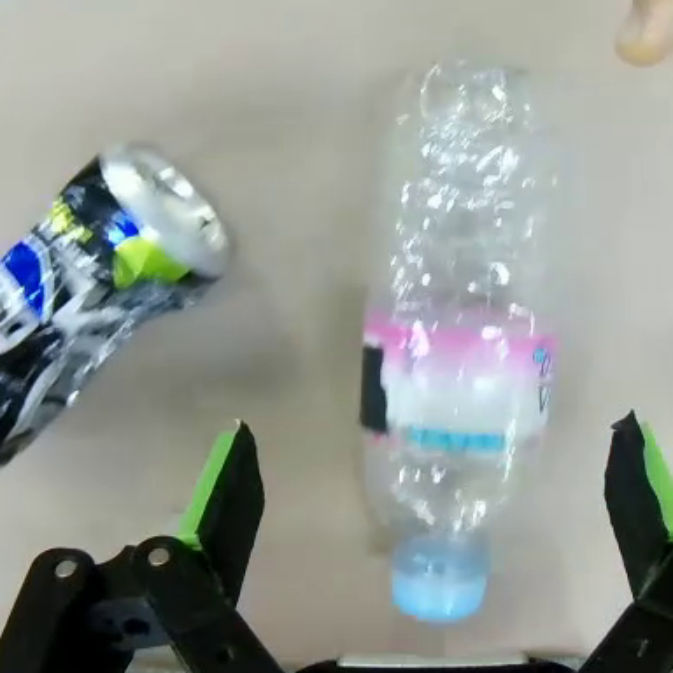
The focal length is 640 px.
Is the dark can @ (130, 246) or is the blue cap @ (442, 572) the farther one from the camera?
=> The blue cap sits farther back.
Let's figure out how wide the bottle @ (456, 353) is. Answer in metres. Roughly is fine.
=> Close to 0.05 metres.
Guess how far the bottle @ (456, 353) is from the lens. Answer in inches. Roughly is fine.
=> It's roughly 7 inches from the lens.
